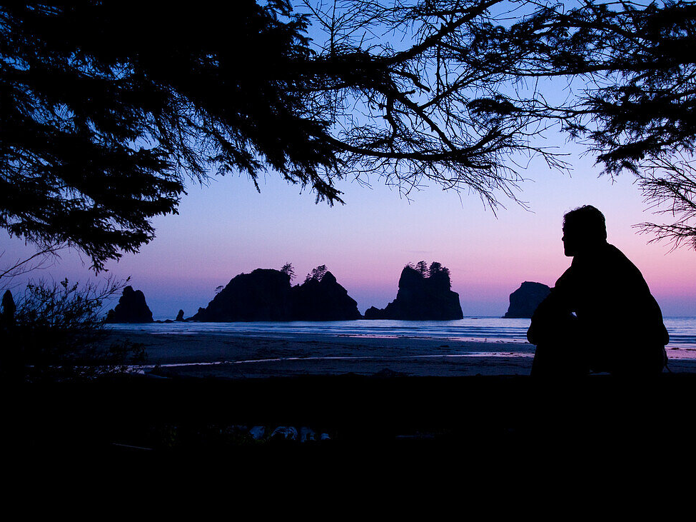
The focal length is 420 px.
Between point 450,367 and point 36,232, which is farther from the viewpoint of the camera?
point 450,367

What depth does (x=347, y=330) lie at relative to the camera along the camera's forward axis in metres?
40.1

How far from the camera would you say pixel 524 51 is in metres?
3.39

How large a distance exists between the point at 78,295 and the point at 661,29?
236 inches

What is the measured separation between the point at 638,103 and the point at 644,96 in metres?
0.10

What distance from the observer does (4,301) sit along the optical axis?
154 inches

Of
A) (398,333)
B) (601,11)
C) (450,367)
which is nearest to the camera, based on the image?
(601,11)

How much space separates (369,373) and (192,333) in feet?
86.4

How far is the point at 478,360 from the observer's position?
15845 mm

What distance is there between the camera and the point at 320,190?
3.61m

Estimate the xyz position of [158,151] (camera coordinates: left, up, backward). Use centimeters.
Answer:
(177, 102, -381)

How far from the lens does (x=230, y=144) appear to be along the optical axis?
139 inches

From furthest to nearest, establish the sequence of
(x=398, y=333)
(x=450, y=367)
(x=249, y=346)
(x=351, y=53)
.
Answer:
(x=398, y=333) > (x=249, y=346) > (x=450, y=367) > (x=351, y=53)

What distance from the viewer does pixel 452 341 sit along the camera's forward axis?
2561 cm

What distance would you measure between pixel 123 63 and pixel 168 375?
481 cm

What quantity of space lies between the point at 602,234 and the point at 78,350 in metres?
4.95

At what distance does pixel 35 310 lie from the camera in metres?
4.02

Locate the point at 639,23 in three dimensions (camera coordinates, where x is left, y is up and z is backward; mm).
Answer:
(-2343, 1914, -3454)

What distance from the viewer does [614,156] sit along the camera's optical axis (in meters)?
4.81

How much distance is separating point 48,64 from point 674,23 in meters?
4.78

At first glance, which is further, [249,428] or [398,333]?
[398,333]

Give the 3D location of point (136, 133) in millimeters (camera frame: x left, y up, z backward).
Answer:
(1822, 1099, -3513)

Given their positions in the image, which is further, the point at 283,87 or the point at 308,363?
the point at 308,363
